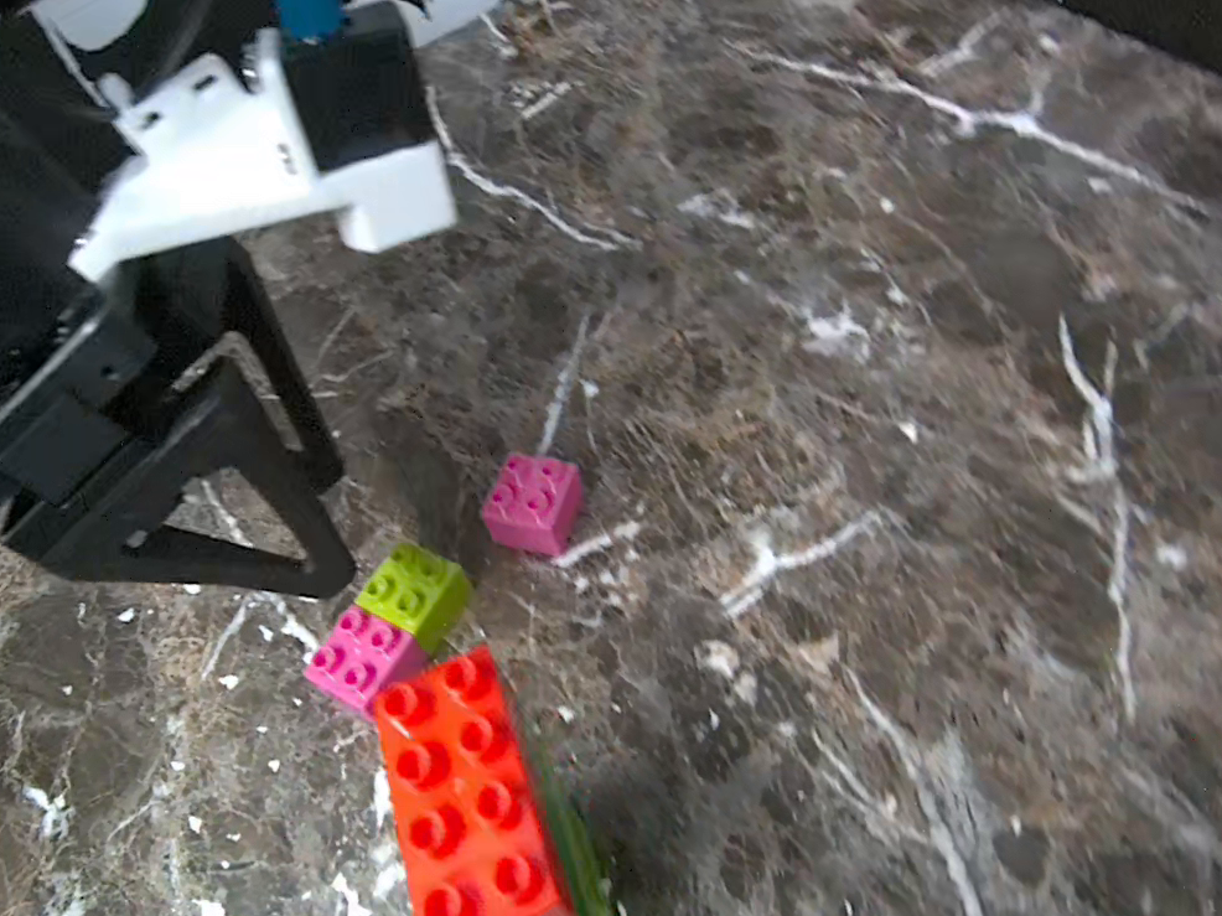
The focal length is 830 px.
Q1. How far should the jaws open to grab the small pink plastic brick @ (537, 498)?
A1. 0.037 m.

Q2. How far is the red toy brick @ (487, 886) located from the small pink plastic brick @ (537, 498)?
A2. 0.176 m.

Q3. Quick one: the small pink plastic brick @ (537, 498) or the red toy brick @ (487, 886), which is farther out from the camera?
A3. The small pink plastic brick.

